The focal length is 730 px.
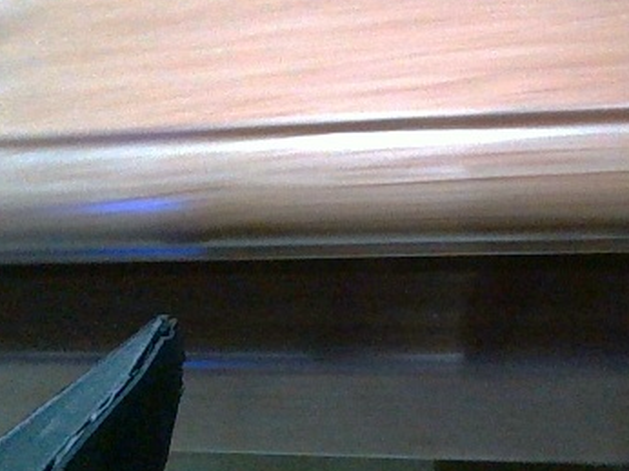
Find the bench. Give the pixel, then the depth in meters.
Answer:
(429, 13), 0.105 meters

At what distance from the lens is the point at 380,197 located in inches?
3.58

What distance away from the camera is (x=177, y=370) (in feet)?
0.333

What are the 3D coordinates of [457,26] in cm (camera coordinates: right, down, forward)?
(2.1, -3.0, 10.2)

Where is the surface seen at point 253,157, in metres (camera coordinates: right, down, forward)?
(-0.008, -0.010, 0.096)

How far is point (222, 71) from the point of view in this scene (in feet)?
0.355

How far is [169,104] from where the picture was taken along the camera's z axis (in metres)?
0.106

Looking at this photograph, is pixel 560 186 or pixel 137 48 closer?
pixel 560 186

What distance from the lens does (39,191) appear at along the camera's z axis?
0.344ft

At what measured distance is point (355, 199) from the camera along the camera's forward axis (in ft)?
0.301

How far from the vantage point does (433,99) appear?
94mm

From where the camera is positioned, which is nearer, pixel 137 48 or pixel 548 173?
pixel 548 173

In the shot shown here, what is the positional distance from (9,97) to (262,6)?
0.041m

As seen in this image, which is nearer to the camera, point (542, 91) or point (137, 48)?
point (542, 91)

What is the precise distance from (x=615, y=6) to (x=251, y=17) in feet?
0.183

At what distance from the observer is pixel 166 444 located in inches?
3.93

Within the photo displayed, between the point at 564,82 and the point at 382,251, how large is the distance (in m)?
0.033

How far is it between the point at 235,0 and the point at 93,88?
0.087 feet
